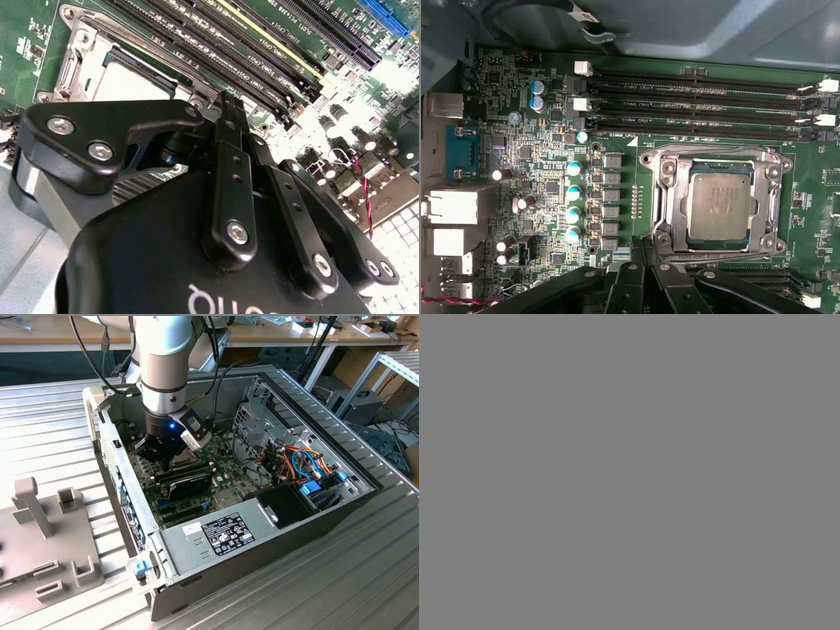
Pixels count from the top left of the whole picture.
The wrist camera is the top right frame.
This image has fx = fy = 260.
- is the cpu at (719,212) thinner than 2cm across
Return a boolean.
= false
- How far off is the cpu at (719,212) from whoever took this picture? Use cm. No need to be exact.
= 17
